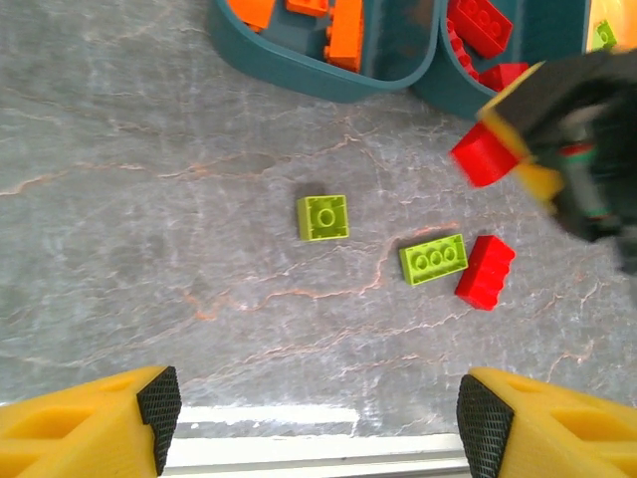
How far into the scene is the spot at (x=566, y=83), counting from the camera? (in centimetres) About 18.5 cm.
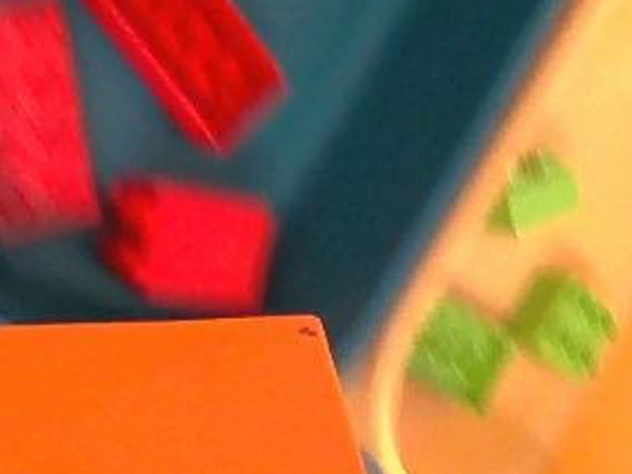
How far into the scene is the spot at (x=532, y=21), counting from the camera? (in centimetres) About 27.5 cm.
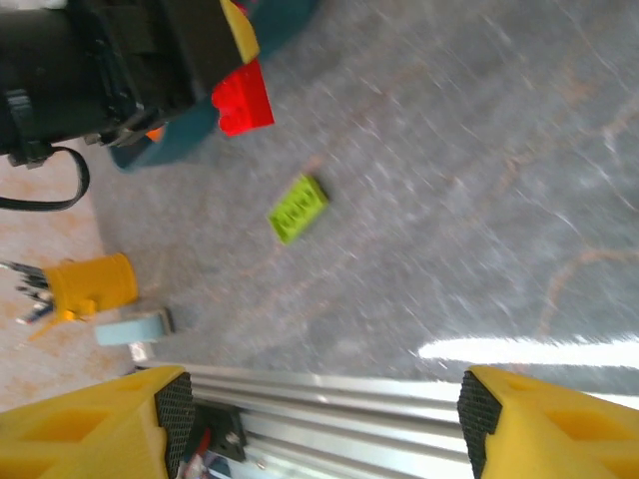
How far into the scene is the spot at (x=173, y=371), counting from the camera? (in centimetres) About 8.4 cm.
